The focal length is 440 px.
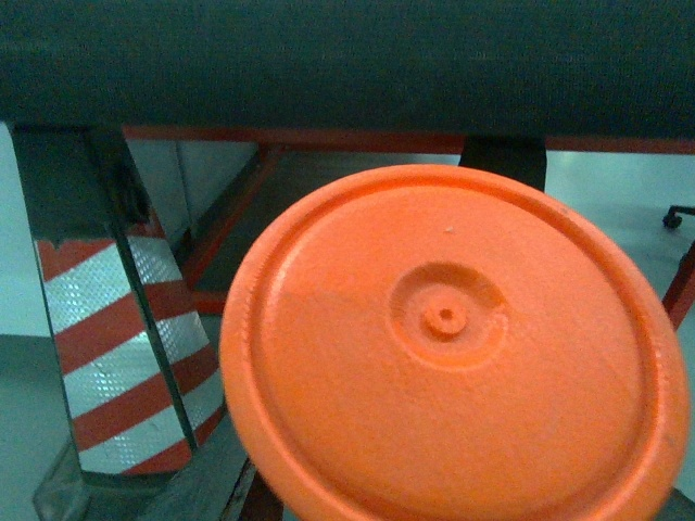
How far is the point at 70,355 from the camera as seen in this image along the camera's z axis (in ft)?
1.973

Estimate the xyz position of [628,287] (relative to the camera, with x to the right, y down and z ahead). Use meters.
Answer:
(0.039, 0.002, 0.062)

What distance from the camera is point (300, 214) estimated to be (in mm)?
64

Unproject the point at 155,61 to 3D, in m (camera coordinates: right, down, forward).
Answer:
(-0.104, -0.109, 0.226)

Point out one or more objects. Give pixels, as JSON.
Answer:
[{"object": "orange disc", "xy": [456, 347]}]

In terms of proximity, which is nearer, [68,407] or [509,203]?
[509,203]

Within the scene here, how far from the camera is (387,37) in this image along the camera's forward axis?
20.9cm

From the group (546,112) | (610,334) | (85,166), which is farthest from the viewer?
(85,166)

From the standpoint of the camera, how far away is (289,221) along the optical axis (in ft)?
0.210

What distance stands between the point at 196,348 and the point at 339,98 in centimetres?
59.7

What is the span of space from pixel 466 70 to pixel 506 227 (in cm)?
17.3

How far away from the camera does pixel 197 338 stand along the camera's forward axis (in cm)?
72.7

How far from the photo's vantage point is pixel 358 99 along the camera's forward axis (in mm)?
224

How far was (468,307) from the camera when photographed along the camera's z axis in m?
0.065

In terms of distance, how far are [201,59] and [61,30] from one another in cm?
7.8

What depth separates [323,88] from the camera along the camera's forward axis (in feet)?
0.727

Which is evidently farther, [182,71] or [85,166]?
[85,166]

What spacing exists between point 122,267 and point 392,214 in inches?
22.67
